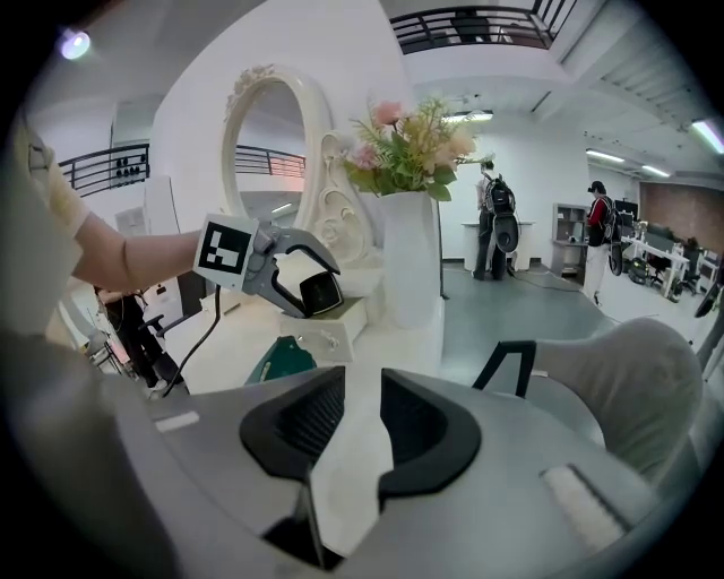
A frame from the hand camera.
Question: In three-dimensional space, how far apart are pixel (222, 223) and the drawer @ (324, 329)? I need it in centimetres. Tell me briefly.
Answer: The distance from pixel (222, 223) to the drawer @ (324, 329) is 19.4cm.

Question: the drawer @ (324, 329) or pixel (330, 385) nearer to camera
Use a full sentence.
Answer: The drawer @ (324, 329) and pixel (330, 385) differ in depth, and the closer of them is pixel (330, 385).

Question: Using depth, how far is the compact @ (321, 290) from pixel (260, 345)? I need it in centimetres. Use a full sentence.
Answer: A string stretched from the compact @ (321, 290) to pixel (260, 345) would measure 21.8cm.

Question: The compact @ (321, 290) — depth? I need it in centimetres. Tell me briefly.
Answer: The photo places the compact @ (321, 290) at a depth of 28.2cm.

Question: quick check: pixel (342, 269) or pixel (246, 180) closer to cam? Use a full sentence.
Answer: When pixel (342, 269) and pixel (246, 180) are compared by distance to the camera, the closer is pixel (342, 269).

Question: I'd like to know which is nearer the camera: pixel (289, 371) or pixel (244, 337). Use a full sentence.
Answer: Of the two, pixel (289, 371) and pixel (244, 337), the one nearest the camera is pixel (289, 371).

